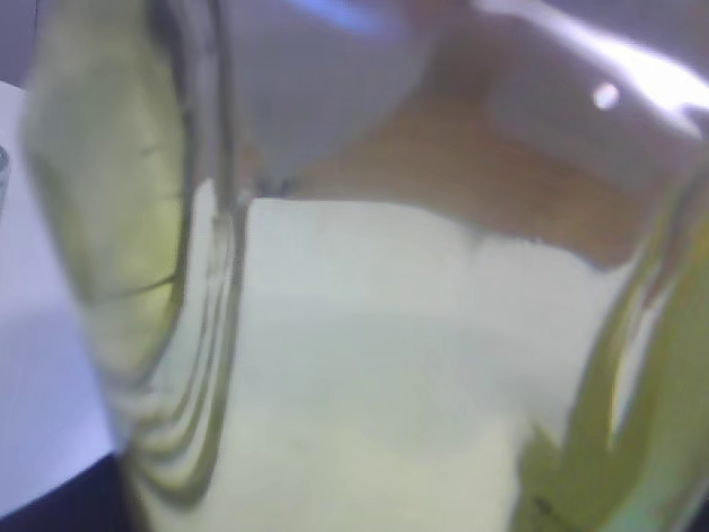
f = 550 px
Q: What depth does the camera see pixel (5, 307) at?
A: Approx. 0.419 m
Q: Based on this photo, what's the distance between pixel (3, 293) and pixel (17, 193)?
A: Approx. 0.115 m
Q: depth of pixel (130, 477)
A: Approx. 0.076 m
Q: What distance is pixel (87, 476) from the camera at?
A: Approx. 0.076 m
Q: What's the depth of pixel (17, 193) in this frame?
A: Approx. 0.498 m
